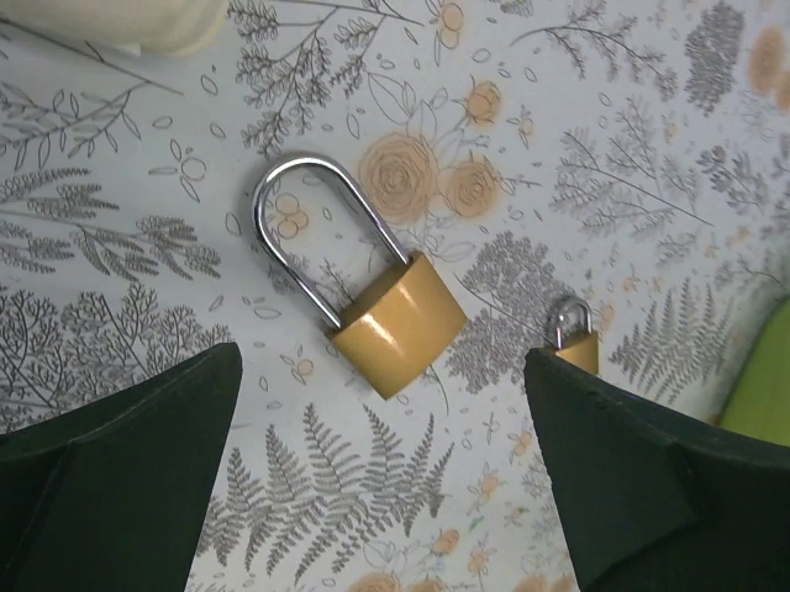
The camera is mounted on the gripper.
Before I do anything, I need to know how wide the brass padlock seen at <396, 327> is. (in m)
0.046 m or so.
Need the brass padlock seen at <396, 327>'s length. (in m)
close to 0.109 m
